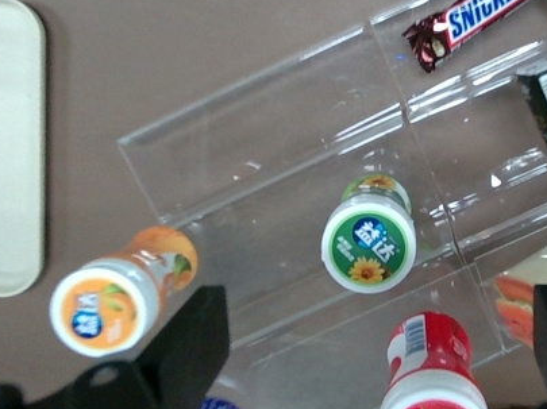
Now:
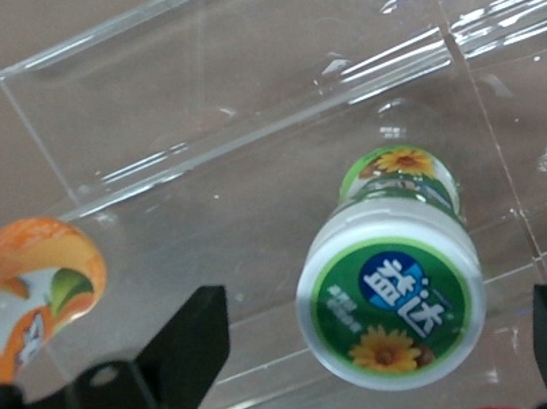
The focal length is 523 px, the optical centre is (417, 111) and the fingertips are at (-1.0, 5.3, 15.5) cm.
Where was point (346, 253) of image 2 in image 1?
[345, 219]
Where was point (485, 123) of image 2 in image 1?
[428, 163]
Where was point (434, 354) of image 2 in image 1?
[391, 271]
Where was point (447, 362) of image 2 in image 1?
[398, 276]
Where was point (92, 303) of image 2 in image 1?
[191, 277]
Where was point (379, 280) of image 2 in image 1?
[362, 232]
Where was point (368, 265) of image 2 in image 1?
[356, 225]
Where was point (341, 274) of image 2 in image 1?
[343, 230]
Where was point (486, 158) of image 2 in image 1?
[427, 181]
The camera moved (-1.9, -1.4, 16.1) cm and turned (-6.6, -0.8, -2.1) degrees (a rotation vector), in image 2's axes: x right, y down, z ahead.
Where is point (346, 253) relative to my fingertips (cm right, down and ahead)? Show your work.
Match in image 1: (345, 219)
Lens distortion: small
Without the rotation = (345, 219) rotated by (6.6, 0.8, 2.1) degrees = (351, 155)
Shift in y = 155 − 253 = -98 px
Pixels from centre = 155 − 111 = 44 px
Depth = (focal length × move down − pixels from centre × move ahead) / shift = (523 × (-1.4) − 44 × 16.1) / (-98) = (-732.2 − 708.4) / (-98) = -1440.6 / (-98) = 14.7 cm
Right of the camera = (x − centre x) × depth / focal length = (346 − 417) × 14.7 / 523 = -2.0 cm
Down from the camera = (y − centre y) × depth / focal length = (253 − 111) × 14.7 / 523 = 4.0 cm
From the fingertips = (right, down, depth) − fingertips = (-2.0, 4.0, 14.7) − (-1.0, 5.3, 15.5) = (-1.0, -1.3, -0.8) cm
Is that point where the fingertips would close? maybe
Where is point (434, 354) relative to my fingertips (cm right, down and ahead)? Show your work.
Match in image 1: (391, 271)
Lens distortion: small
Without the rotation = (391, 271) rotated by (6.6, 0.8, 2.1) degrees = (394, 206)
Shift in y = 206 − 354 = -148 px
Pixels from centre = 206 − 111 = 95 px
Depth = (focal length × move down − pixels from centre × move ahead) / shift = (523 × (-1.4) − 95 × 16.1) / (-148) = (-732.2 − 1529.5) / (-148) = -2261.7 / (-148) = 15.3 cm
Right of the camera = (x − centre x) × depth / focal length = (434 − 417) × 15.3 / 523 = 0.5 cm
Down from the camera = (y − centre y) × depth / focal length = (354 − 111) × 15.3 / 523 = 7.1 cm
From the fingertips = (right, down, depth) − fingertips = (0.5, 7.1, 15.3) − (-1.0, 5.3, 15.5) = (1.5, 1.8, -0.2) cm
Is that point where the fingertips would close? no
